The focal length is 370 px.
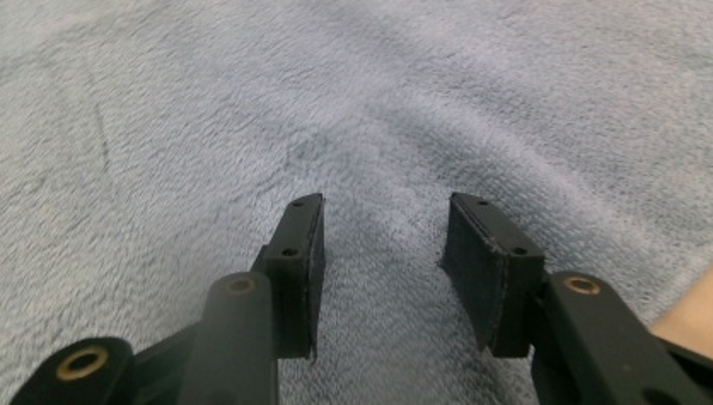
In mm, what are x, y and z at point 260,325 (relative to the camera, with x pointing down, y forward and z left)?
(20, 61, 16)

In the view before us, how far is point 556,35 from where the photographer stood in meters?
0.165

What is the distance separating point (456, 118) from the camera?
148mm

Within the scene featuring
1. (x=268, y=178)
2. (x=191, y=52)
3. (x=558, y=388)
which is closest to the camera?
(x=558, y=388)

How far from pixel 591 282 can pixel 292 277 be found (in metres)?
0.057

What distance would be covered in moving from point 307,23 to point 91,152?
11.9 centimetres

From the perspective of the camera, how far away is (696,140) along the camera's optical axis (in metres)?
0.133

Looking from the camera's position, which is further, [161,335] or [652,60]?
[652,60]

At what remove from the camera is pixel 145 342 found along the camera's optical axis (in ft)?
0.356

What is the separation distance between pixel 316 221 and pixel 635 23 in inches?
6.78

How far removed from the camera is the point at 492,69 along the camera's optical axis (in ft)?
0.521

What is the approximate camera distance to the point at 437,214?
12.5 centimetres

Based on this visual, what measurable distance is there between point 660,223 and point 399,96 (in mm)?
105

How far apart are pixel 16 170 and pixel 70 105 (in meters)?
0.039

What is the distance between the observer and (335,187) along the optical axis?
0.448 feet

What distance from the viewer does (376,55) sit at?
0.565ft

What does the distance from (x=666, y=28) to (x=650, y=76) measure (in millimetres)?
29

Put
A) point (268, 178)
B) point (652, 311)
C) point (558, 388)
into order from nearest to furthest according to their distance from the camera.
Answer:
1. point (558, 388)
2. point (652, 311)
3. point (268, 178)

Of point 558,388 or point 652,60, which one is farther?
point 652,60

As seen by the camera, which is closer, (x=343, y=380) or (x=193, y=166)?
(x=343, y=380)

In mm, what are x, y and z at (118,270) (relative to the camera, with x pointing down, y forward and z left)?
(23, 122, 79)

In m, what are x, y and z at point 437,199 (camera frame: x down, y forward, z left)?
(-0.001, 0.129, -0.028)

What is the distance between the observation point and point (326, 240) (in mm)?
126
